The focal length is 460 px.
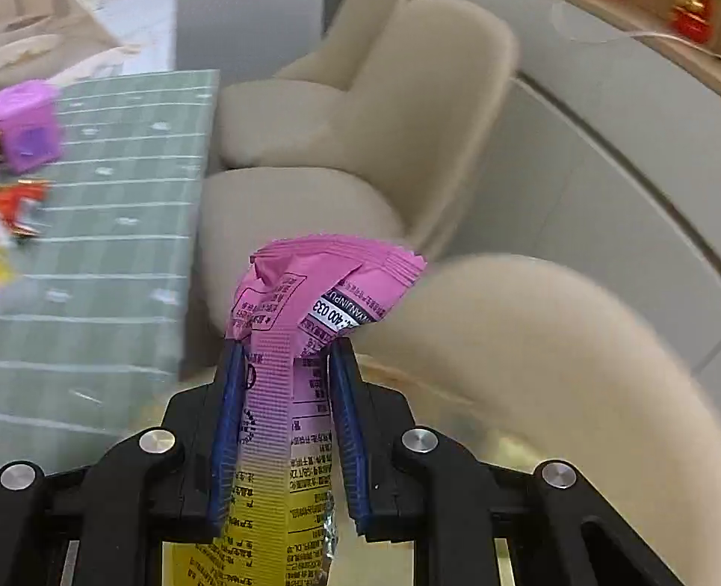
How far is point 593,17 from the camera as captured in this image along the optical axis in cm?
58.5

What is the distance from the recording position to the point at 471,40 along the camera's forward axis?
2.264ft

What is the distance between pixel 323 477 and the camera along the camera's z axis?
109 mm

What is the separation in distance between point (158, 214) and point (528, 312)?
1.126 ft

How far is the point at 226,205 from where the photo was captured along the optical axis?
0.953 meters

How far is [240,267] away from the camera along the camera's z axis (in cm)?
84.7

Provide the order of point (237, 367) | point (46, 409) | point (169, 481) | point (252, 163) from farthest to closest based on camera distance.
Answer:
point (252, 163) → point (46, 409) → point (237, 367) → point (169, 481)

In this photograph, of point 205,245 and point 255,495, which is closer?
point 255,495

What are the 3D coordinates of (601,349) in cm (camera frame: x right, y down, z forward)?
(14.4, 3.6, 24.6)

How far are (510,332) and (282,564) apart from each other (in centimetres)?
21.3

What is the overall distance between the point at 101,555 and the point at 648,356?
0.898 ft

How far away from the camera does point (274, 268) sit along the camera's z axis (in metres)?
0.115

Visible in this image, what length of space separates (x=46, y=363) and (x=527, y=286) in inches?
13.63

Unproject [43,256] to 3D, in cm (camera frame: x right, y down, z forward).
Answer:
(-29.3, -2.7, 35.6)

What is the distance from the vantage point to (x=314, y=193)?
100.7cm

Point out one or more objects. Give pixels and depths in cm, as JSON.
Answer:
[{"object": "table", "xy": [105, 214], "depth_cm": 40.3}]

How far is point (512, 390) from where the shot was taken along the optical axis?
0.917ft

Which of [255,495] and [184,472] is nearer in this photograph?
[184,472]
